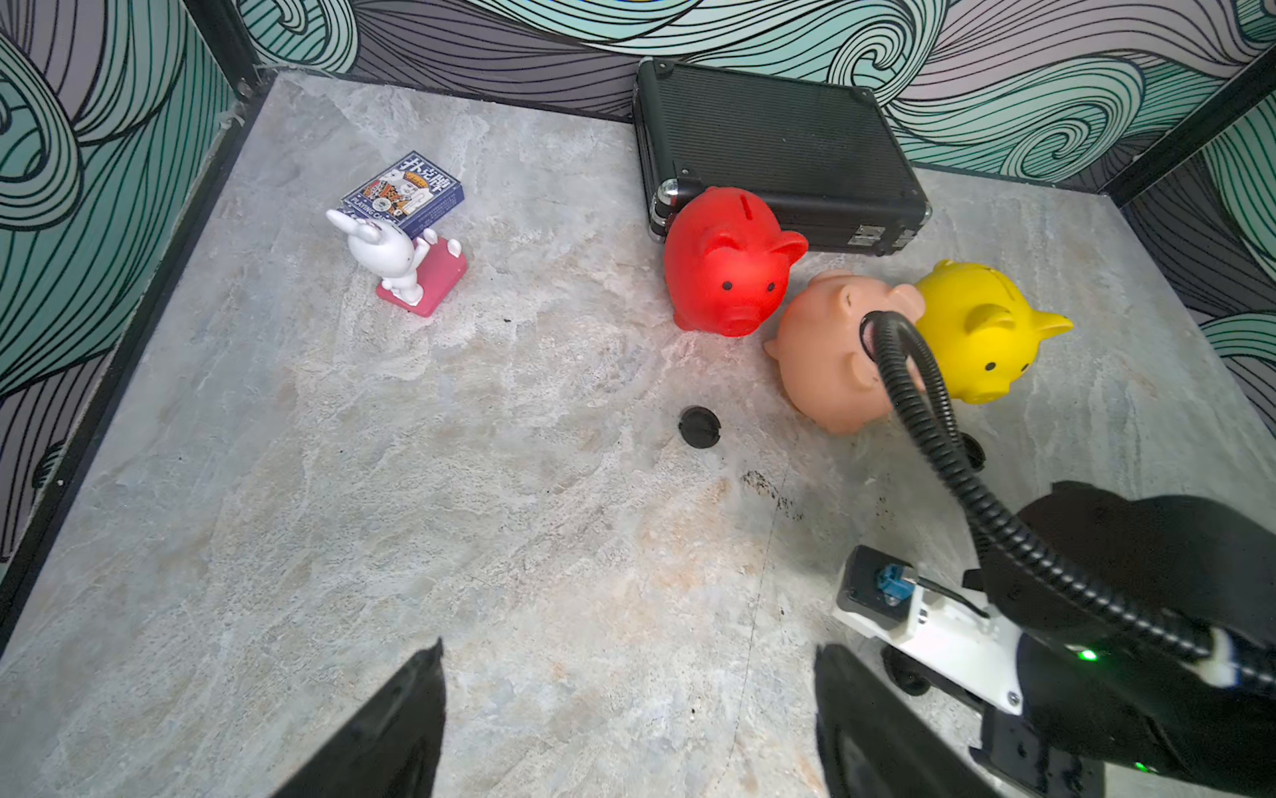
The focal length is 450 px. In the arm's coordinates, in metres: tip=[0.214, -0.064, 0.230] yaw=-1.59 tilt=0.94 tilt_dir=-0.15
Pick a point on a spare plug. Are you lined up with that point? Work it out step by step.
Spare plug: pixel (700, 427)
Spot straight below the gripper: (570, 651)
Error right in the image: about 0.100 m
Error up in the image: about 0.155 m
Image right, in the arm's axes = (cos(yaw), sin(yaw)) = (cos(-1.59), sin(-1.59)) = (-0.019, -1.000)
Image up, in the arm's axes = (-sin(yaw), cos(yaw)) = (1.000, -0.019)
Move = error right * image right + error up * image up = 0.100 * (-0.019, -1.000) + 0.155 * (1.000, -0.019) = (0.153, -0.103) m
Target = tip + move = (0.214, -0.064) + (0.153, -0.103) = (0.367, -0.167) m
Distance to move = sqrt(0.153^2 + (-0.103)^2) = 0.184 m
Lined up (within 0.02 m)? 0.184 >= 0.02, so no
